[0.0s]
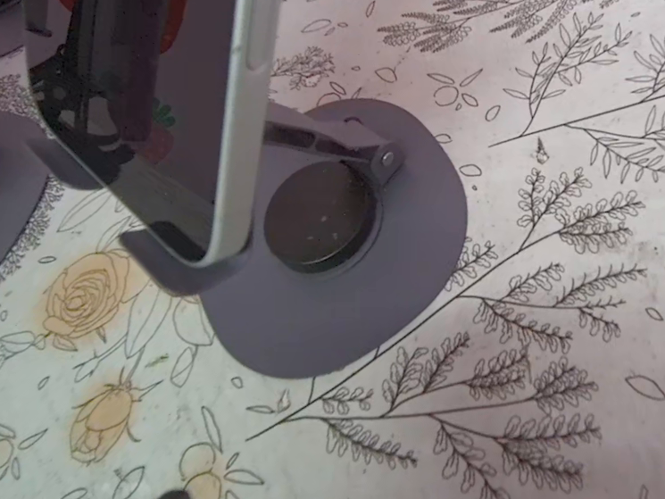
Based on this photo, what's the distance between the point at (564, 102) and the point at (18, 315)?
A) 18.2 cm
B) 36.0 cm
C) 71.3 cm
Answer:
A
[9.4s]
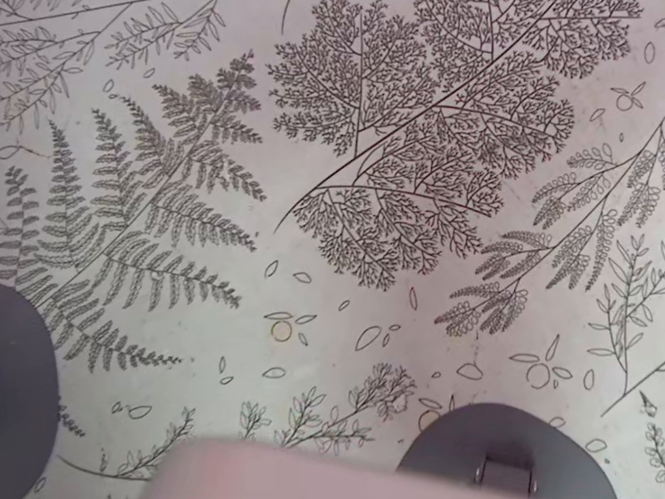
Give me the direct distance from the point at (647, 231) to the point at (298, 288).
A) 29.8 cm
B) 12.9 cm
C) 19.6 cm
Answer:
B
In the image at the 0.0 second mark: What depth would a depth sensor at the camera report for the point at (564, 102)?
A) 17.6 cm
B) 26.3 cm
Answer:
A
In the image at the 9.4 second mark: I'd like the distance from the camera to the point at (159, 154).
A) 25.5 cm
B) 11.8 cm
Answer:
A
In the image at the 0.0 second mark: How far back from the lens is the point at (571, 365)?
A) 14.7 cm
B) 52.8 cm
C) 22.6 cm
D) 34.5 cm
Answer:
A
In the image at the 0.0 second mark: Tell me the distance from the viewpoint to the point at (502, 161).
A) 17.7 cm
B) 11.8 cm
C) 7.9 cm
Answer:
A
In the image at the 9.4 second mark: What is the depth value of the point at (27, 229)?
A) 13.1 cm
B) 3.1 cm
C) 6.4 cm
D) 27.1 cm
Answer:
D
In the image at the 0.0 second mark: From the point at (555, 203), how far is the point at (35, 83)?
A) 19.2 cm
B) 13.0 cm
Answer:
B
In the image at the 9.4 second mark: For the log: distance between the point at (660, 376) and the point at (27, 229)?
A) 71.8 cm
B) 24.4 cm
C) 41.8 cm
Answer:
B
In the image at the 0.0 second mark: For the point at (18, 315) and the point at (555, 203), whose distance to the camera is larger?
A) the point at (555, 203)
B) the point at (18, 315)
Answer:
B
